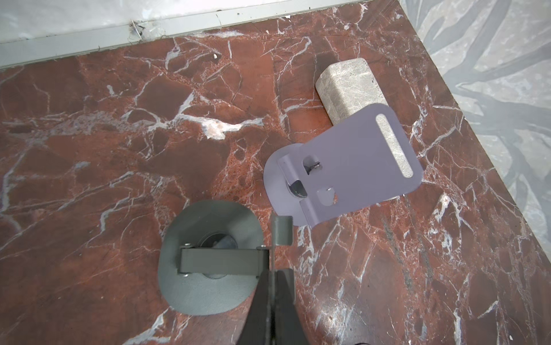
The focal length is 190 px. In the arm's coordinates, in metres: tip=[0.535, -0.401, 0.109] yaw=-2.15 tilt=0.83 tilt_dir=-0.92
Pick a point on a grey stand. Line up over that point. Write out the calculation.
Grey stand: pixel (190, 286)
Going straight down, the gripper lands at: (240, 260)
Offset right in the image ≈ -0.039 m
Offset up in the image ≈ -0.014 m
Image right, in the arm's axes = (cos(yaw), sin(yaw)) = (cos(-2.15), sin(-2.15)) = (-0.547, -0.837)
Image up, in the arm's axes = (-sin(yaw), cos(yaw)) = (0.837, -0.547)
Move = offset right × image right + offset up × image up = -0.039 × (-0.547, -0.837) + (-0.014) × (0.837, -0.547) = (0.010, 0.040) m
Goal = tip + move = (0.535, -0.401) + (0.010, 0.040) = (0.545, -0.361) m
Distance to move = √(0.010² + 0.040²) = 0.041 m
Lined up before the move (within 0.02 m)? 0.041 ≥ 0.02, so no
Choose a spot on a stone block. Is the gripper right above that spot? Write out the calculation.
Stone block: pixel (349, 86)
Going straight down, the gripper lands at: (240, 260)
Offset right in the image ≈ 0.110 m
Offset up in the image ≈ 0.175 m
Image right, in the arm's axes = (cos(yaw), sin(yaw)) = (cos(-2.15), sin(-2.15)) = (-0.547, -0.837)
Image up, in the arm's axes = (-sin(yaw), cos(yaw)) = (0.837, -0.547)
Move = offset right × image right + offset up × image up = 0.110 × (-0.547, -0.837) + 0.175 × (0.837, -0.547) = (0.086, -0.188) m
Goal = tip + move = (0.535, -0.401) + (0.086, -0.188) = (0.621, -0.589) m
Distance to move = √(0.086² + (-0.188)²) = 0.207 m
Lined up (within 0.02 m)? 0.207 ≥ 0.02, so no
